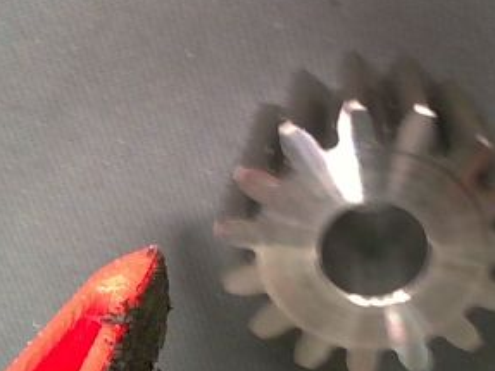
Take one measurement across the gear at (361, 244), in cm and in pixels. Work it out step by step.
Actual size ≈ 3.9 cm
Opposite edges: (260, 308), (490, 165)
Apparent size = √((490 − 260)² + (308 − 165)²) = 271 px
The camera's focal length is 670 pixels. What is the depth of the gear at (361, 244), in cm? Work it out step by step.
Depth = focal length × actual size / apparent size = 670 × 3.9 / 271 = 9.6 cm
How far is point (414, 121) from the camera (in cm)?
9.0
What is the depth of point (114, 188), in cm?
11.2
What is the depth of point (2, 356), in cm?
12.3
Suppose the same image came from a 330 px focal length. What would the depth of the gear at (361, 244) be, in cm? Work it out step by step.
Depth = focal length × actual size / apparent size = 330 × 3.9 / 271 = 4.7 cm
